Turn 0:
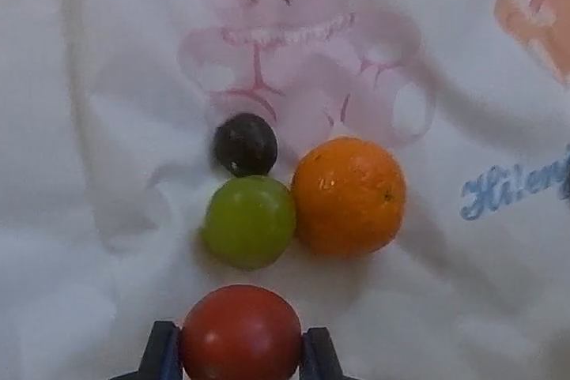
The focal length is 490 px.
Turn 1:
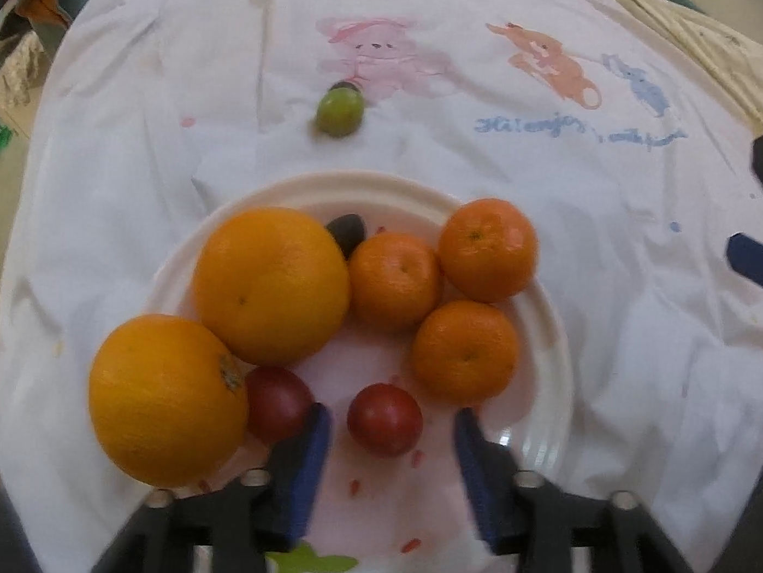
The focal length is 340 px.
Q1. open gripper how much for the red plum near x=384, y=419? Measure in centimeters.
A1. 3.0

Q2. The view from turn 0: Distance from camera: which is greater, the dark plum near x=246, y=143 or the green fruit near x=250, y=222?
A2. dark plum

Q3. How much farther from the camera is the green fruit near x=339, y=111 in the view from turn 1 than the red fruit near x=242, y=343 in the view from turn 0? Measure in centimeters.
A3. 5.9

